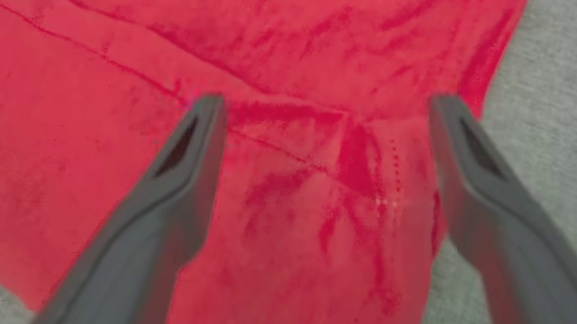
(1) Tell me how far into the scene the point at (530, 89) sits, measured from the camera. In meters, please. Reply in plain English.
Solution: From the viewpoint of this photo, the point at (530, 89) is 0.143 m away.
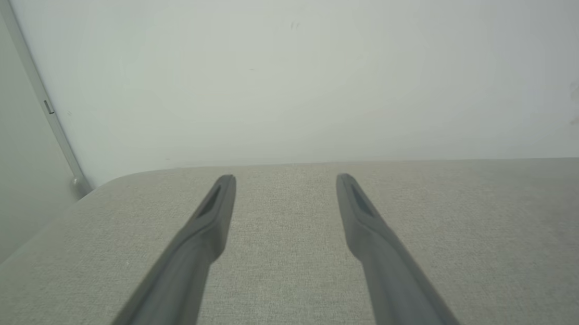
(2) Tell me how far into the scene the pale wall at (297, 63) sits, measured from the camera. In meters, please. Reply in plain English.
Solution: From the viewpoint of this photo, the pale wall at (297, 63) is 0.608 m away.
